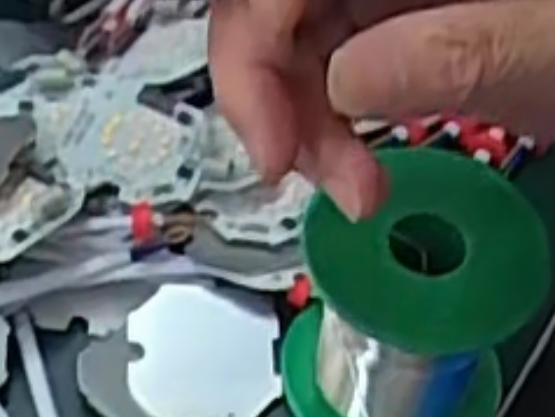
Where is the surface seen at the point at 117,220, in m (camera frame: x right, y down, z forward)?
(-0.050, 0.004, 0.415)

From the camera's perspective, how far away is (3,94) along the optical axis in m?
0.439

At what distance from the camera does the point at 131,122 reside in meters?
0.434

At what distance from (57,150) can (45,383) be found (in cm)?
7.4

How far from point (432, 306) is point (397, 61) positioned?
3.83 inches

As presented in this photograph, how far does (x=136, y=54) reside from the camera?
46.1 centimetres

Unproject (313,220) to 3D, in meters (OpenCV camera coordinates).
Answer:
(0.010, 0.003, 0.361)

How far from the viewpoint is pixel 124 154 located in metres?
0.428

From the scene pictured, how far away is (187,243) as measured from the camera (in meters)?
0.423

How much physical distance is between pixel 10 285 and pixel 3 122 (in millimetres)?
57

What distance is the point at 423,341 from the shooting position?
1.130 feet

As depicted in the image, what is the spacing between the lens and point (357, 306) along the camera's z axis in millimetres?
348

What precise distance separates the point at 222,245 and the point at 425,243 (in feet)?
0.277

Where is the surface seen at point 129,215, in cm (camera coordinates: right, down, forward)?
(-4.6, 0.2, 41.5)

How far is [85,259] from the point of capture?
16.32 inches

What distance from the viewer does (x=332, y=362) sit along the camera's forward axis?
411mm
